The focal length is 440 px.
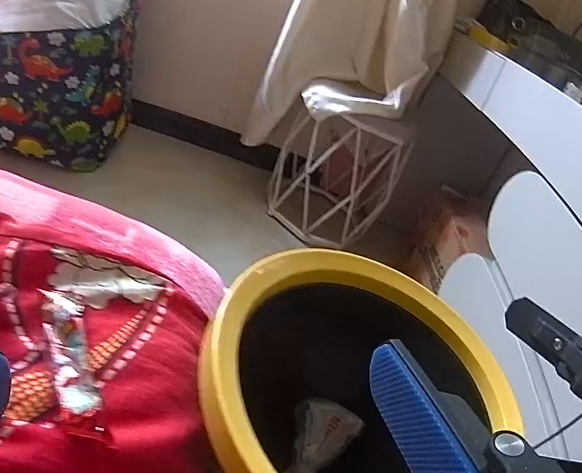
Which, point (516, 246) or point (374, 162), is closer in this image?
point (516, 246)

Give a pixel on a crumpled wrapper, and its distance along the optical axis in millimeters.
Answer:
(319, 436), 416 millimeters

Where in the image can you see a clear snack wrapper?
(70, 357)

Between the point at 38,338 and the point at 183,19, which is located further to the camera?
the point at 183,19

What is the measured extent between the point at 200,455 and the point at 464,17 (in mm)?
1367

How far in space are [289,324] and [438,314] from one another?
14.0cm

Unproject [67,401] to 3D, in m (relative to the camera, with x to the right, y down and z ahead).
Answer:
(-0.104, 0.082, 0.184)

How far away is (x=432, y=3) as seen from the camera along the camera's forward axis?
1.05 m

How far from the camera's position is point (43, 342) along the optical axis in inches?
8.78

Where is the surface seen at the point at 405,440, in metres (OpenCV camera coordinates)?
(0.030, 0.048, 0.097)

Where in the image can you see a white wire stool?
(337, 177)

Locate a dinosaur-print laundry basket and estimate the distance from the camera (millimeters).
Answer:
[49,90], 943 millimeters

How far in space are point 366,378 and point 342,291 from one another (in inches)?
4.15

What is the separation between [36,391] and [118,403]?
0.152 ft

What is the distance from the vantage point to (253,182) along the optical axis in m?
1.48

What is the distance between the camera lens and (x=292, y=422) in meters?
0.43

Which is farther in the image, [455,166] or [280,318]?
[455,166]

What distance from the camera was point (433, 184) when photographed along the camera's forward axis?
149.8cm

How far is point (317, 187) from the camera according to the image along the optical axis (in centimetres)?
147.1

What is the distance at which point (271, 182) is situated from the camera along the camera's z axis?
57.33 inches

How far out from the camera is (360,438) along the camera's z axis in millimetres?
423
